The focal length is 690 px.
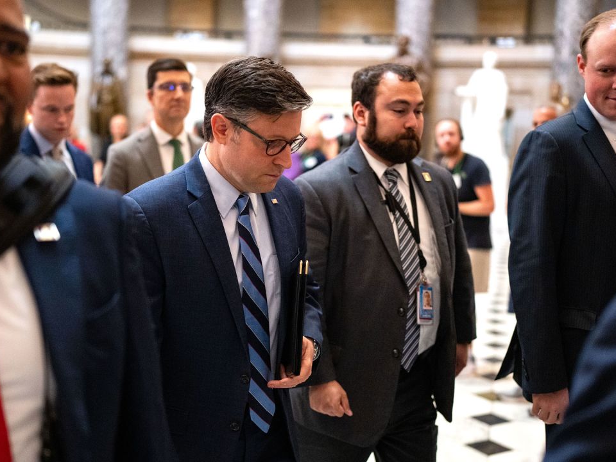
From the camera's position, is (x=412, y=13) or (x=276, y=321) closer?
(x=276, y=321)

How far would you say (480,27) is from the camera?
2564cm

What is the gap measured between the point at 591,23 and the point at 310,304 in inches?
60.2

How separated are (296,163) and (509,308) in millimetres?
4709

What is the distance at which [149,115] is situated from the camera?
878cm

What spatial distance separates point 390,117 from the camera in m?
2.92

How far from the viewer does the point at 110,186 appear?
419 centimetres

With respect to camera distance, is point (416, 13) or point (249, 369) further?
point (416, 13)

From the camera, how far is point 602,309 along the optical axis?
2.50 metres

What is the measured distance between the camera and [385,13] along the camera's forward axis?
26.2 meters

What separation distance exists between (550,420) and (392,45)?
872 inches

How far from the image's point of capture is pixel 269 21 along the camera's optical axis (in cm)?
2165

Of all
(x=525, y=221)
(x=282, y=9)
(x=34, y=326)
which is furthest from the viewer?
(x=282, y=9)

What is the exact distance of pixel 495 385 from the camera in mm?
5796

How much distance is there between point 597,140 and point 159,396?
1933mm

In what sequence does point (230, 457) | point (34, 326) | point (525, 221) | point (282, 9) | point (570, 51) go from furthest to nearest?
point (282, 9) → point (570, 51) → point (525, 221) → point (230, 457) → point (34, 326)

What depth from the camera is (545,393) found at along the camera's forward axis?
8.17 feet

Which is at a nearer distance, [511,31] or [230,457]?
[230,457]

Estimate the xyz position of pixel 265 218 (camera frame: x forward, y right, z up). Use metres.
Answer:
(2.26, -0.14, 0.04)

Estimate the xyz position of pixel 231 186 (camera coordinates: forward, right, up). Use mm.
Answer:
(2157, -238, 140)

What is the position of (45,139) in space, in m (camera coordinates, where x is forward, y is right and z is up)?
(4.05, -1.55, 0.54)

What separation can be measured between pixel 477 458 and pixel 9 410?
12.2 feet

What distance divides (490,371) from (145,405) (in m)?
5.37
